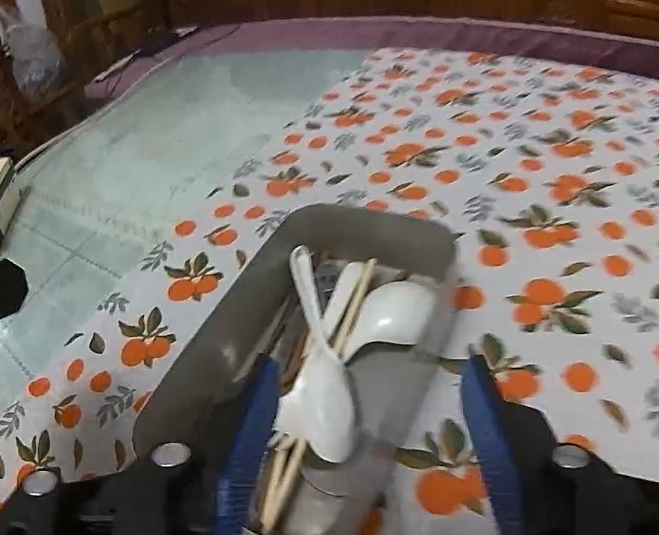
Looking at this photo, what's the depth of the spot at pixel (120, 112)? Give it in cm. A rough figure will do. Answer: From the viewpoint of this photo, the spot at pixel (120, 112) is 76 cm away.
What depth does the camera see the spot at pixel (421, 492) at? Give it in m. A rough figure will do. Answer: The range from the camera to the spot at pixel (421, 492) is 0.22 m.
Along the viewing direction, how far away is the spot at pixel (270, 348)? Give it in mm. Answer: Seen from the camera, the spot at pixel (270, 348) lies at a depth of 305 mm.
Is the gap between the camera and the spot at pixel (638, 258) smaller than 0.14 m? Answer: No.
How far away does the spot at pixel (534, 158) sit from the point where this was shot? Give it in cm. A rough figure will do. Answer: The spot at pixel (534, 158) appears at a camera distance of 40 cm.
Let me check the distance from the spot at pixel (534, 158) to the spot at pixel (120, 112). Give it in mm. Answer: Measured point to point, the spot at pixel (534, 158) and the spot at pixel (120, 112) are 717 mm apart.
